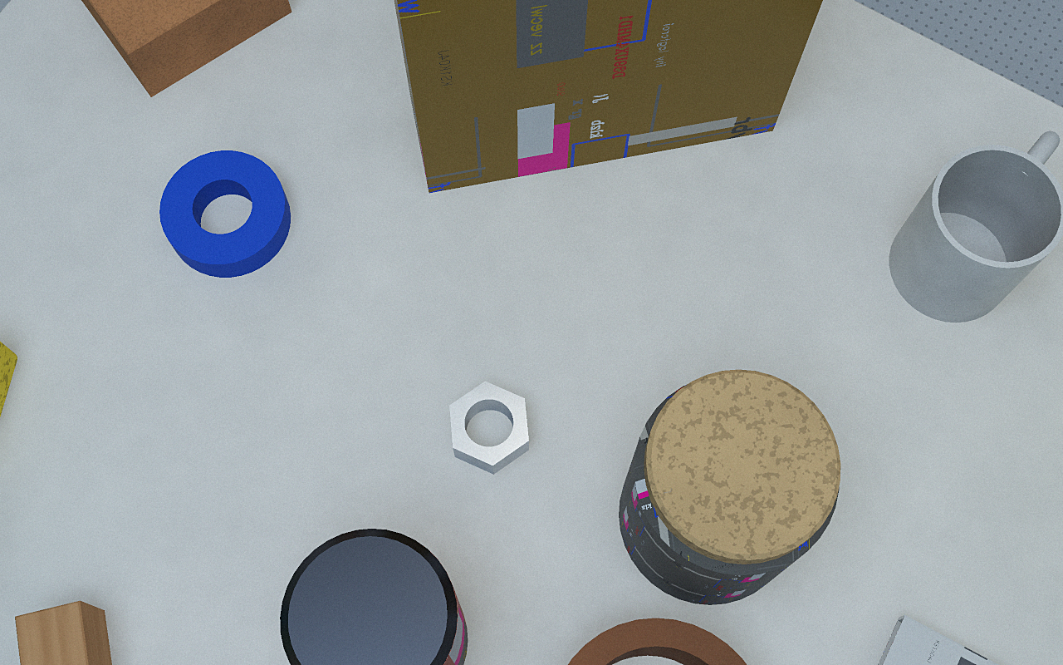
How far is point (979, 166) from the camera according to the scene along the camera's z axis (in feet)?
2.165

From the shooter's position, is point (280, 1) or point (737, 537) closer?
point (737, 537)

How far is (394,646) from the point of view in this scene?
533mm

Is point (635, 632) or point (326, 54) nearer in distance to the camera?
point (635, 632)

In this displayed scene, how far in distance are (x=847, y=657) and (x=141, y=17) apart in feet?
1.631

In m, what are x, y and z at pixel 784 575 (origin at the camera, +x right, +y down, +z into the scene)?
(0.127, 0.122, 0.653)

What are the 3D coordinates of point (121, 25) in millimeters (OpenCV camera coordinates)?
(-221, -165, 700)

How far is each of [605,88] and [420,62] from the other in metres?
0.105

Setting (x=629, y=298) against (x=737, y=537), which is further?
(x=629, y=298)

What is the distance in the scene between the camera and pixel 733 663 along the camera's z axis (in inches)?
23.31

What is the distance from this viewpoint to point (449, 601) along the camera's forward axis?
1.774 ft

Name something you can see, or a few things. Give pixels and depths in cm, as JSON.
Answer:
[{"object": "mug", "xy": [987, 222], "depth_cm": 70.6}, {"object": "jar", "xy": [728, 486], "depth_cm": 54.0}]

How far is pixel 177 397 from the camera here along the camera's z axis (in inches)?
26.83

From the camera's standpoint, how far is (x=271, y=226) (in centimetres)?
69.3

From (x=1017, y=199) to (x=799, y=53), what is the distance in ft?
0.453

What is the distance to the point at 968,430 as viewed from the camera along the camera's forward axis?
67.8cm

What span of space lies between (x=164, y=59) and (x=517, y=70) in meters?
0.224

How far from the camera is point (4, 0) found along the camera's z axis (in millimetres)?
1571
